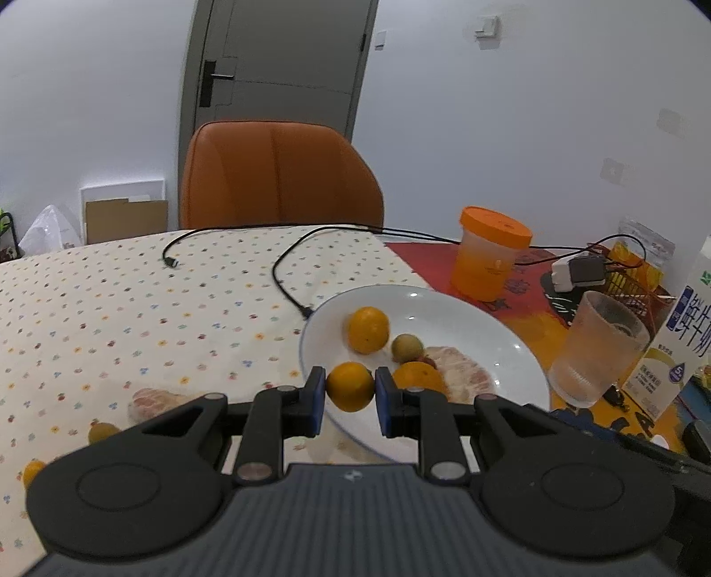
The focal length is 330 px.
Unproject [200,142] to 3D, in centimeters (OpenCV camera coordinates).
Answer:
(-26.2, -26.4, 48.1)

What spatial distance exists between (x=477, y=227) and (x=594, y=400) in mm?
247

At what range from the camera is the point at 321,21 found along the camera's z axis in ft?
3.935

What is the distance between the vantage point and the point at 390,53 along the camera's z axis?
4.003 feet

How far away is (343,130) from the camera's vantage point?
1.588 metres

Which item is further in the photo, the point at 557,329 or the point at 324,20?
the point at 324,20

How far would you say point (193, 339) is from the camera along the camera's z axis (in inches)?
10.45

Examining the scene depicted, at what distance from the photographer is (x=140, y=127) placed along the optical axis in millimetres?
1149

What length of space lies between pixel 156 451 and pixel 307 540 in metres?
0.041

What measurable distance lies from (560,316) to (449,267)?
0.639 ft

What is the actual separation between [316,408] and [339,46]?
5.823 ft

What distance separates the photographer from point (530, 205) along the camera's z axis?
2.594 ft

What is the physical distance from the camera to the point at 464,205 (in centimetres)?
102.6

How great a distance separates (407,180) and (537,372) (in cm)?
115.5

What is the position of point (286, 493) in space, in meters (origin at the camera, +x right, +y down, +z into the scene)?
(-0.012, 0.036, 0.053)

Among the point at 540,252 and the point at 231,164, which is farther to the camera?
the point at 540,252

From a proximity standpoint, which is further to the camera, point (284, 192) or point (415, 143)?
point (415, 143)

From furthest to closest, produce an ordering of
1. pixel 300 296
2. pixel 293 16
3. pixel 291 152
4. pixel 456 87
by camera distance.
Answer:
pixel 293 16 > pixel 456 87 > pixel 291 152 > pixel 300 296

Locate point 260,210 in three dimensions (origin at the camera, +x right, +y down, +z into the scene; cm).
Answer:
(-18.0, -16.8, 61.3)

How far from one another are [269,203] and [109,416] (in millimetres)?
530

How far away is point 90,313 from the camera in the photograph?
25.8cm

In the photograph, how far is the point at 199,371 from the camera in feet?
0.778

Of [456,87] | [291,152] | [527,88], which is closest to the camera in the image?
[291,152]
